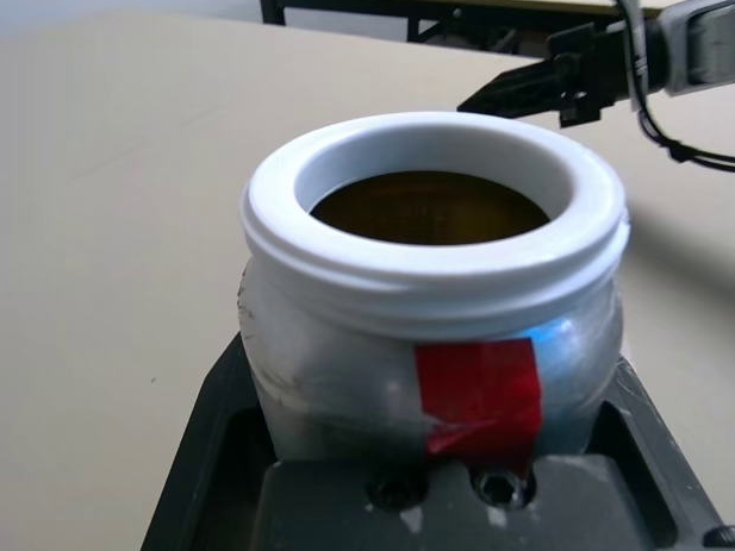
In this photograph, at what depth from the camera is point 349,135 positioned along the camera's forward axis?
8.4 cm

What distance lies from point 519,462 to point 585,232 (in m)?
0.033

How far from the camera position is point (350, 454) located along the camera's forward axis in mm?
67

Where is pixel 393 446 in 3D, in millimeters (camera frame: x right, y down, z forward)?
(4, 23, 63)

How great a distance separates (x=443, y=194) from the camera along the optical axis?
0.093m

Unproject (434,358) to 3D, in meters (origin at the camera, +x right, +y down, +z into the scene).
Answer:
(0.009, 0.011, 0.061)

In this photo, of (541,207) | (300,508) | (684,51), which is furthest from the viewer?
(684,51)

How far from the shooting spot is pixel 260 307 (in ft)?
0.231

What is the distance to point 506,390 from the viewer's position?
0.200 ft

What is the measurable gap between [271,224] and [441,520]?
0.043m

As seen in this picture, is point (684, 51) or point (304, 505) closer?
point (304, 505)

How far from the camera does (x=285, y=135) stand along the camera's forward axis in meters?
0.481

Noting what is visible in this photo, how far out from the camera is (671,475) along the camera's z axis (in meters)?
0.066

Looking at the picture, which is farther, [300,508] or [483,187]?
[483,187]

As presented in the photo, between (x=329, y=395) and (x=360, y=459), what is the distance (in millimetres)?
11

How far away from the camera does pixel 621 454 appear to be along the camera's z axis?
0.240 feet

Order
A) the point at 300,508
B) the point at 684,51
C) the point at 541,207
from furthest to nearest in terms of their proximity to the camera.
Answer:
the point at 684,51 → the point at 541,207 → the point at 300,508

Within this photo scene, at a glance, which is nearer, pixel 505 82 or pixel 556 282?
pixel 556 282

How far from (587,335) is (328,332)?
0.119ft

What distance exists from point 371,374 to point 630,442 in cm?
4.3

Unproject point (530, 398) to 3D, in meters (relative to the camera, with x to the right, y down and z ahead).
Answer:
(0.022, 0.016, 0.062)

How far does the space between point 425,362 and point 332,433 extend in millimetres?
18

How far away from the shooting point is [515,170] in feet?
0.277
